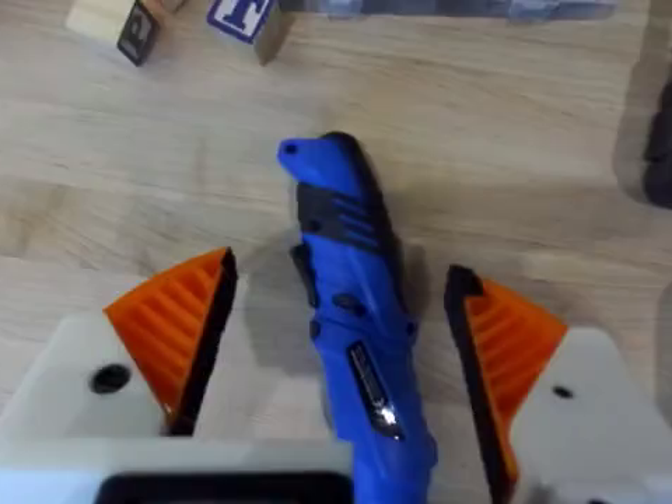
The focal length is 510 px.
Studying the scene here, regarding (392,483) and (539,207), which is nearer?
(392,483)

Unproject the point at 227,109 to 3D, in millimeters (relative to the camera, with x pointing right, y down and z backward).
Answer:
(-63, -82, -295)

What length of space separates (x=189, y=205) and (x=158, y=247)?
3.0 centimetres

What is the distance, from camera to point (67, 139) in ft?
0.97

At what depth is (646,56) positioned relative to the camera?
292 mm

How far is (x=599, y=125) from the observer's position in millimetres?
292

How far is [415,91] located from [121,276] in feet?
0.66

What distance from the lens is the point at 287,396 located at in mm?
292

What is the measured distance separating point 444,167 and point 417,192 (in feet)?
0.07

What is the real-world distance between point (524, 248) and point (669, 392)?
0.11 metres

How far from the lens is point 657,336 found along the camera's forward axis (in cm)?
28.9

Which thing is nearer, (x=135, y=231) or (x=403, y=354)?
(x=403, y=354)

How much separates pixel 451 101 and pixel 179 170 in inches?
6.35

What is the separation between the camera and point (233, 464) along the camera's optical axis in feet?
0.36

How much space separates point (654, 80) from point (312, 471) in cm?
29.8

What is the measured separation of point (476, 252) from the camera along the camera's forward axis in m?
0.29

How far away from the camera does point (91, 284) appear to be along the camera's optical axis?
0.29m

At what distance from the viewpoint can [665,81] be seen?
0.29 meters

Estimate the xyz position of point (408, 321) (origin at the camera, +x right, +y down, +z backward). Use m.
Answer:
(0.037, 0.035, -0.261)

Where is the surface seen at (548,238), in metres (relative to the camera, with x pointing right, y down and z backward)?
(0.120, -0.008, -0.291)

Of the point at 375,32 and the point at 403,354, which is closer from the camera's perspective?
the point at 403,354
